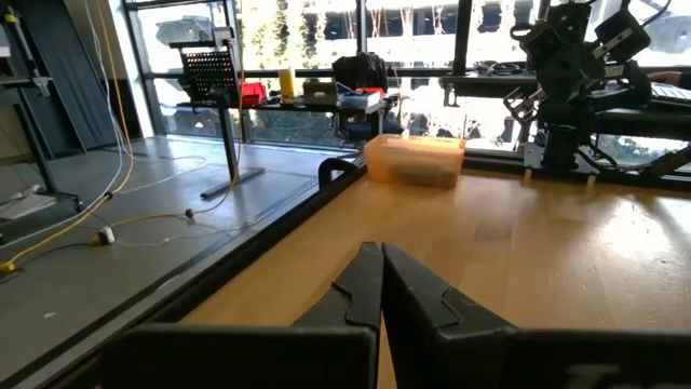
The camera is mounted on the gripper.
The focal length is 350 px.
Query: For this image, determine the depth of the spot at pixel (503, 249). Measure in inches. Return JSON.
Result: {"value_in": 17.6}
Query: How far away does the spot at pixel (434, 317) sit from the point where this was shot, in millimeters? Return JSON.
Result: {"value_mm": 62}
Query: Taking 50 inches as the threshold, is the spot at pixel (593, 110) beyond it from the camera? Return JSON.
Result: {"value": false}
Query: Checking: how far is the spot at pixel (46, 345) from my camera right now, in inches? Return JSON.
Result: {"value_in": 54.4}
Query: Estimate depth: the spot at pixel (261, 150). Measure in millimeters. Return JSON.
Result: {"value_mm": 3888}
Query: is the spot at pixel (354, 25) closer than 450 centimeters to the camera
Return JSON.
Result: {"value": true}
